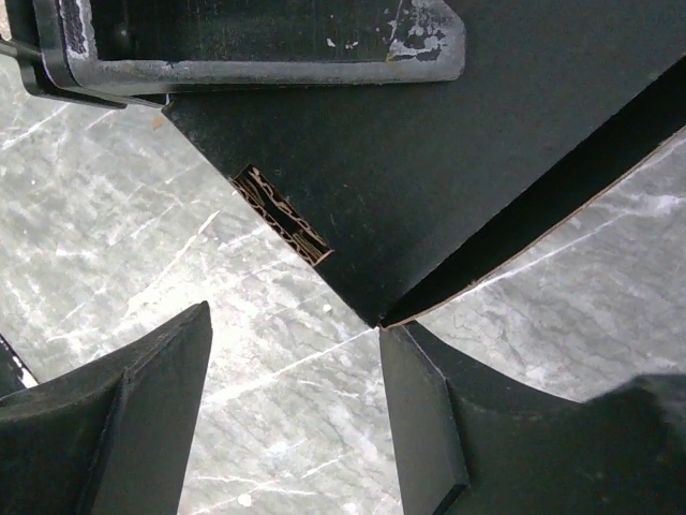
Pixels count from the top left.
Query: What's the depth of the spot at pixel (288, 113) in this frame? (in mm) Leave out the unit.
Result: 112
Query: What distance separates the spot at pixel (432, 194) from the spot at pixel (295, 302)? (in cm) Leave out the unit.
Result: 24.8
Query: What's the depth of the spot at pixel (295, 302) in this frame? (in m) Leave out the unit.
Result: 0.354
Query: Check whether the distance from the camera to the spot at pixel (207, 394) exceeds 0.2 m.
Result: Yes
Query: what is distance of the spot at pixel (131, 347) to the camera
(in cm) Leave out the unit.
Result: 10.3
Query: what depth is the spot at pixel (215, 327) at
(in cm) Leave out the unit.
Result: 36.2
